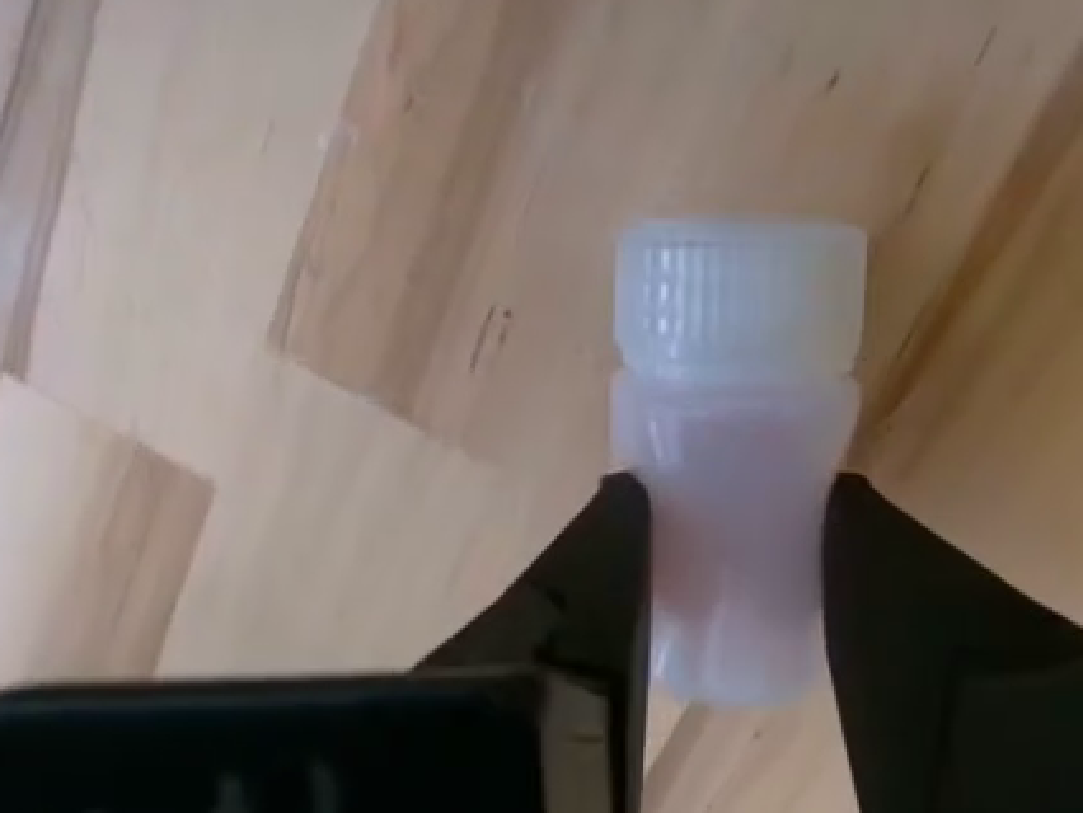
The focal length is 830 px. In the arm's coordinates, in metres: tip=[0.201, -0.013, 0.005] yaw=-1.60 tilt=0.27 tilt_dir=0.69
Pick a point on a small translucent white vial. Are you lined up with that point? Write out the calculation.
Small translucent white vial: at (735, 463)
Where the gripper would land: (725, 521)
Offset right in the image: about 0.002 m
Offset up in the image: about 0.008 m
Image right, in the arm's axes = (cos(yaw), sin(yaw)) = (cos(-1.60), sin(-1.60)) = (-0.029, -1.000)
Image up, in the arm's axes = (-sin(yaw), cos(yaw)) = (1.000, -0.029)
Move = offset right * image right + offset up * image up = 0.002 * (-0.029, -1.000) + 0.008 * (1.000, -0.029) = (0.008, -0.002) m
Goal = tip + move = (0.201, -0.013) + (0.008, -0.002) = (0.209, -0.015) m
Length of the move = sqrt(0.008^2 + (-0.002)^2) = 0.008 m
Lined up (within 0.02 m)? 0.008 < 0.02, so yes
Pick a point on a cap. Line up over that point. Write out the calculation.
Cap: at (741, 298)
Where the gripper would land: (725, 521)
Offset right in the image: about 0.002 m
Offset up in the image: about 0.029 m
Image right, in the arm's axes = (cos(yaw), sin(yaw)) = (cos(-1.60), sin(-1.60)) = (-0.029, -1.000)
Image up, in the arm's axes = (-sin(yaw), cos(yaw)) = (1.000, -0.029)
Move = offset right * image right + offset up * image up = 0.002 * (-0.029, -1.000) + 0.029 * (1.000, -0.029) = (0.029, -0.003) m
Goal = tip + move = (0.201, -0.013) + (0.029, -0.003) = (0.230, -0.016) m
Length of the move = sqrt(0.029^2 + (-0.003)^2) = 0.029 m
Lined up before the move (within 0.02 m)? 0.029 >= 0.02, so no
